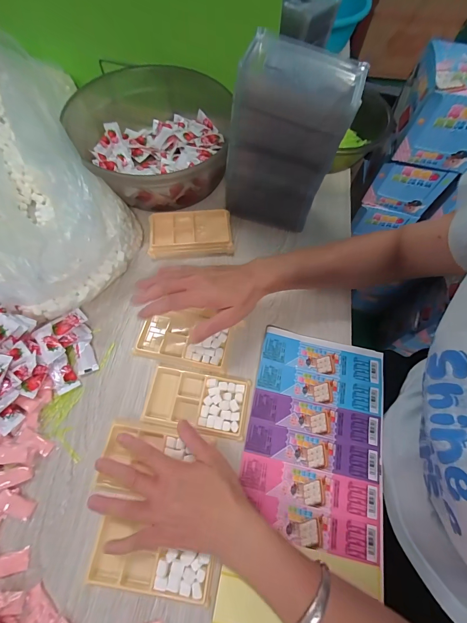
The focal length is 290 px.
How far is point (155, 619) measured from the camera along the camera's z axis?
30.1 cm

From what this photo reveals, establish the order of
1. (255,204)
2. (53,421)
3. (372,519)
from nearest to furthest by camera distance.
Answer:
1. (372,519)
2. (53,421)
3. (255,204)

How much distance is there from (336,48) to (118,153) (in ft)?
2.09

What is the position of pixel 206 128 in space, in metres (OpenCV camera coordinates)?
(-0.053, -0.359, 0.571)

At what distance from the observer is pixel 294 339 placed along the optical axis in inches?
16.97

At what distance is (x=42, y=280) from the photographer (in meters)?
0.35

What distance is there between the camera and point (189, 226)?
0.49 meters

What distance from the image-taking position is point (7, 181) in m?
0.52

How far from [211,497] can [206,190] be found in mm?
467

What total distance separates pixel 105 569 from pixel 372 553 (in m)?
0.30

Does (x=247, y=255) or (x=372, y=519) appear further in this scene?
(x=247, y=255)

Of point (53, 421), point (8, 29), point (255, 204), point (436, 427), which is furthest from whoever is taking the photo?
point (8, 29)

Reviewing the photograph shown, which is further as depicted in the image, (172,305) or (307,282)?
(307,282)

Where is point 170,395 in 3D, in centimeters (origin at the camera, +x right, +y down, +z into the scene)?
(-8.6, 11.4, 39.5)

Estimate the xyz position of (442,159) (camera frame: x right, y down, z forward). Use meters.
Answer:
(0.419, -0.305, 0.584)

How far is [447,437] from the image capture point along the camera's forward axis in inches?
9.51

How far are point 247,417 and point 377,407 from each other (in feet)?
0.59

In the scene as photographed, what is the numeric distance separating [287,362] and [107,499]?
0.27m

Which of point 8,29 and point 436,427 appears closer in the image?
point 436,427

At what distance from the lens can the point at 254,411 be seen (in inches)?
15.19

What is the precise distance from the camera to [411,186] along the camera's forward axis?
658 mm

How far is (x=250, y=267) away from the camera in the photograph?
377 mm

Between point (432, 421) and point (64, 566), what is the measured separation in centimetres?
41.1
